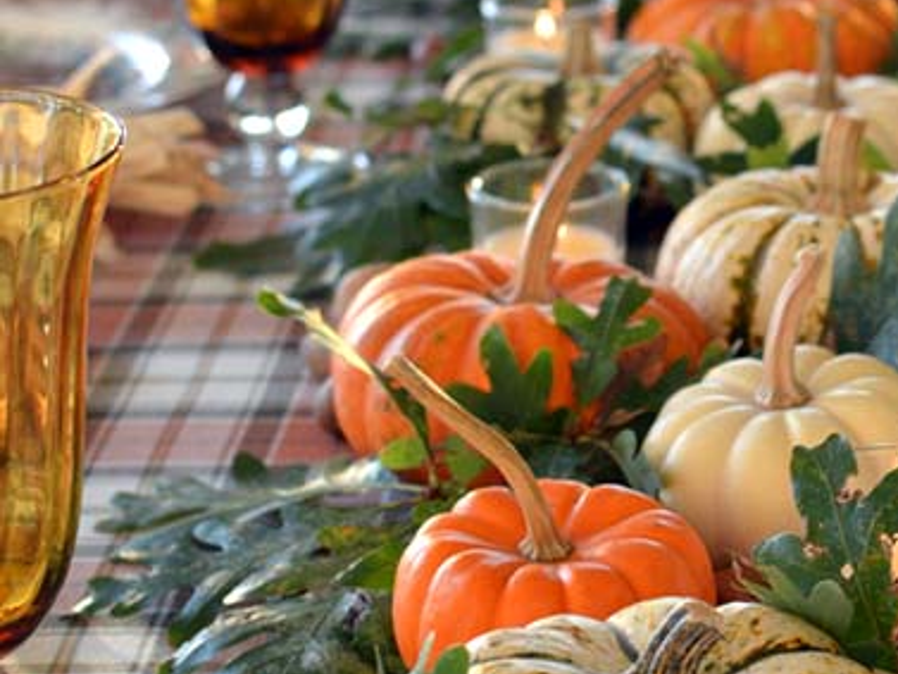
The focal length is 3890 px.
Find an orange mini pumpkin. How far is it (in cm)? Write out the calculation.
Pixel: (503, 298)
Endpoints: (337, 408), (670, 70)
Size in pixels = sqrt((670 - 337)**2 + (408 - 70)**2) = 474 px
Physical size ~ 14.2 cm
Distance from the camera = focal length * physical size / size in pixels = 3890 * 14.2 / 474 = 116.5 cm
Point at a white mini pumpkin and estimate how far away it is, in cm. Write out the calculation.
Pixel: (772, 420)
Endpoints: (663, 498), (877, 358)
Size in pixels = sqrt((877 - 663)**2 + (498 - 358)**2) = 256 px
Physical size ~ 7.1 cm
Distance from the camera = focal length * physical size / size in pixels = 3890 * 7.1 / 256 = 107.9 cm
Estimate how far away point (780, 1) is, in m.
1.476
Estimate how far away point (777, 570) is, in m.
0.970
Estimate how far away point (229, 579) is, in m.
1.087
